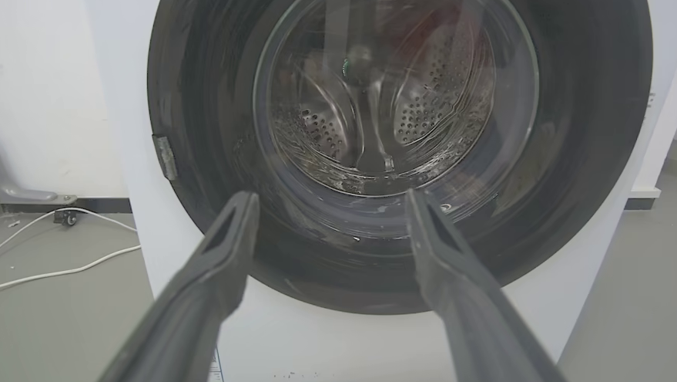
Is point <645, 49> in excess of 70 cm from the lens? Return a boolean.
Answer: False
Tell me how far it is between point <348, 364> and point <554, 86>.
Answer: 47.6 cm
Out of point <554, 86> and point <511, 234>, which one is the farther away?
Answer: Point <511, 234>
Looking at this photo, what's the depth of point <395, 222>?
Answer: 49.0 cm
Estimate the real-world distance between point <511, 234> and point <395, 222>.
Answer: 13.7 cm
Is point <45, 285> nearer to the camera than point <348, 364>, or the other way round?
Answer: Point <348, 364>
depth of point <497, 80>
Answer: 41.8 cm
